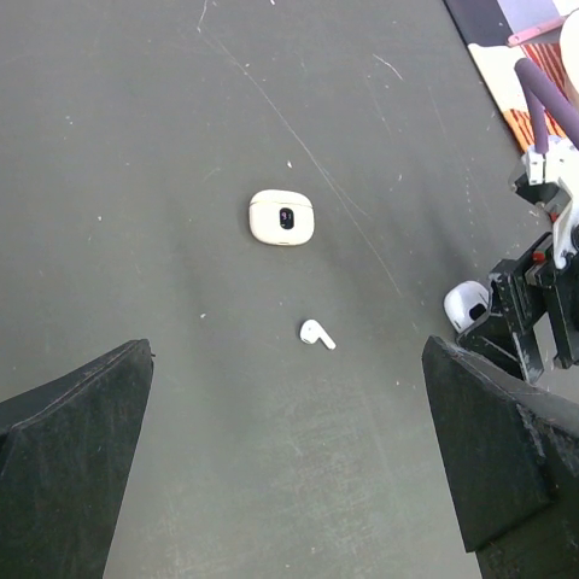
The white charging case near <280, 214> is approximately 5.1 cm in width.
Looking through the camera, the pale earbud is about 37.4 cm away.
The camera is separated from the white charging case near <280, 214> by 37.6 cm.
